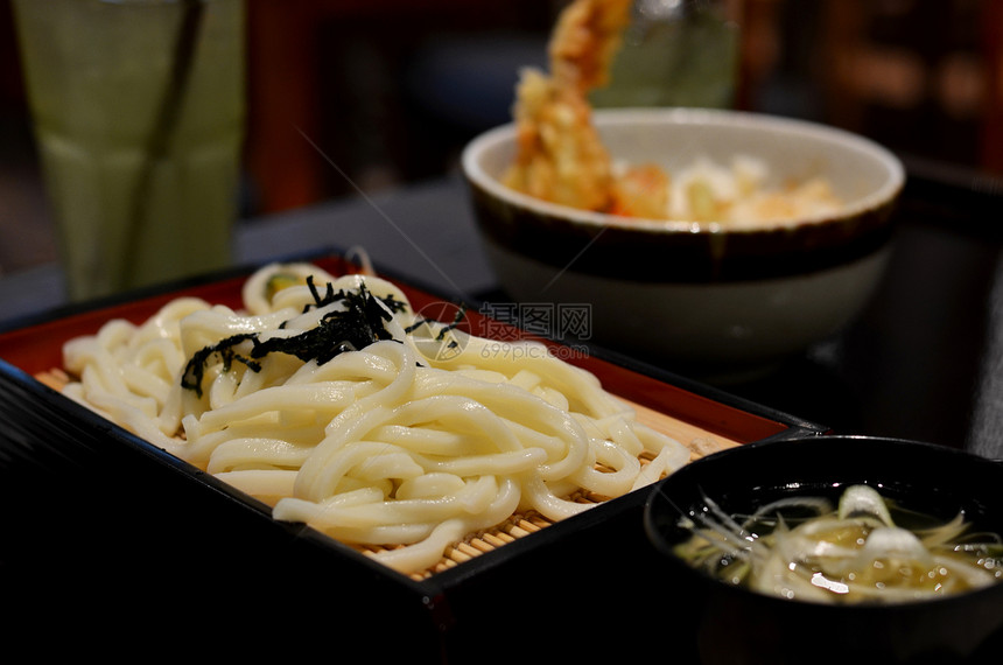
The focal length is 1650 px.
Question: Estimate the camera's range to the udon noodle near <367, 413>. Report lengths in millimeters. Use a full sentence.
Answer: The udon noodle near <367, 413> is at a depth of 440 mm.

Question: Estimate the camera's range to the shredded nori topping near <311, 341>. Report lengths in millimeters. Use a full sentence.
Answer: The shredded nori topping near <311, 341> is at a depth of 463 mm.

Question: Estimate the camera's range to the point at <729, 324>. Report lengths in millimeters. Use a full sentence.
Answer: The point at <729, 324> is at a depth of 549 mm.

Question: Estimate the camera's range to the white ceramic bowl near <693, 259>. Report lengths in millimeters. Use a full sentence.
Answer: The white ceramic bowl near <693, 259> is at a depth of 538 mm.

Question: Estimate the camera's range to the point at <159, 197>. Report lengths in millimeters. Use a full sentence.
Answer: The point at <159, 197> is at a depth of 645 mm.

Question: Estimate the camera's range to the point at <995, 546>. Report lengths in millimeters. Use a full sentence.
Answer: The point at <995, 546> is at a depth of 395 mm.

